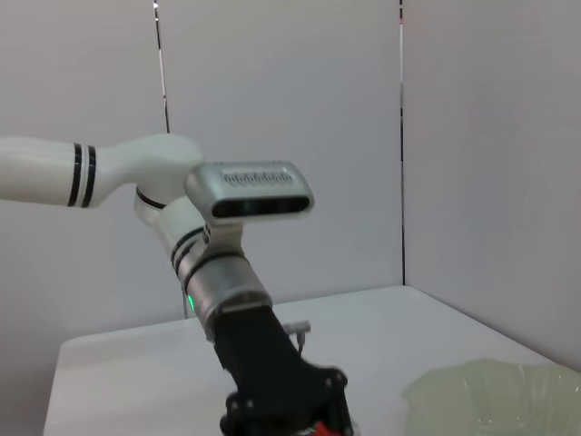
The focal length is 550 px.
the fruit plate at (495, 395)/the point at (67, 149) closer to camera: The point at (67, 149)
distance from camera to the point at (54, 347): 84.8 cm
viewer distance to the point at (233, 331): 41.7 cm
the point at (302, 34) observed depth: 88.5 cm
viewer distance to the point at (152, 80): 83.2 cm
